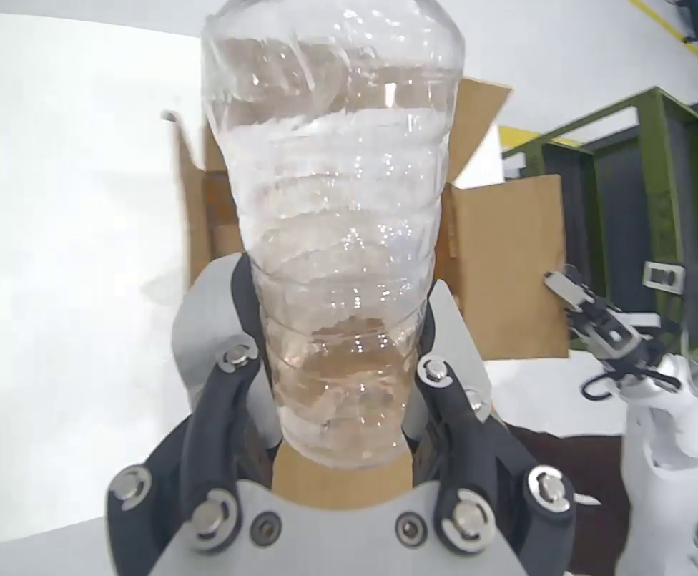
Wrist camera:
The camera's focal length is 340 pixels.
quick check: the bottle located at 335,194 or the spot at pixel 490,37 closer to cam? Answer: bottle located at 335,194
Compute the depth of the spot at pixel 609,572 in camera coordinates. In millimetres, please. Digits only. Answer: 677
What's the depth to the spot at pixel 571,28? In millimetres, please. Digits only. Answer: 2141
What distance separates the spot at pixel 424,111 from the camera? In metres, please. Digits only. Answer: 0.083
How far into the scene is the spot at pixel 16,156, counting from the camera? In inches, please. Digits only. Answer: 13.9
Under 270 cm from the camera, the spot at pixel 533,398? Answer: Yes
